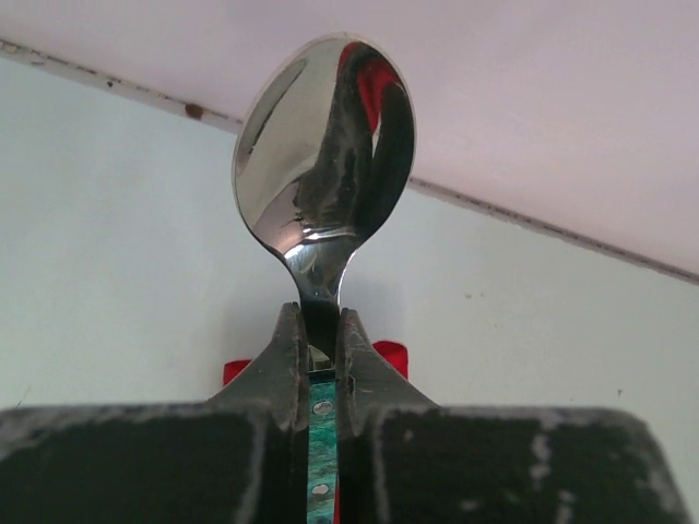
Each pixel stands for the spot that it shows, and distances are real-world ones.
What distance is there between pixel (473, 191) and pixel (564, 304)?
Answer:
Straight line: 9.4 centimeters.
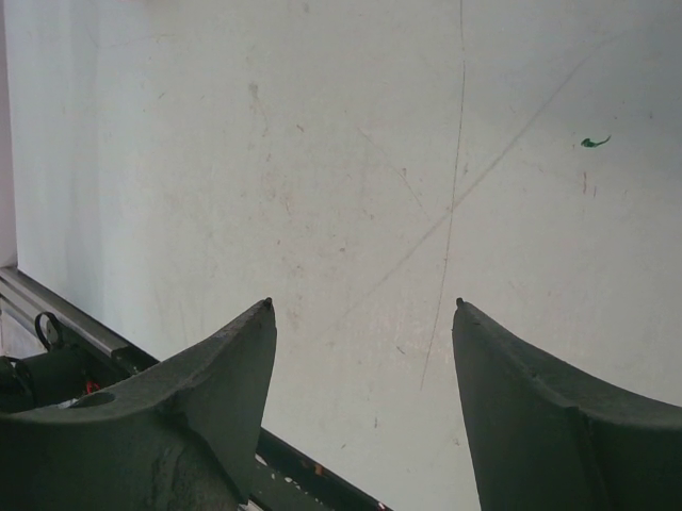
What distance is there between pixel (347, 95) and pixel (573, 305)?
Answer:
Straight line: 18.2 centimeters.
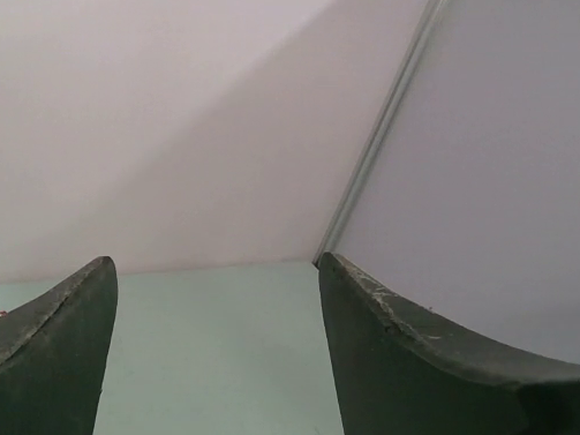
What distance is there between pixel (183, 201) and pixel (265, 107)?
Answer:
Straight line: 24.5 centimeters.
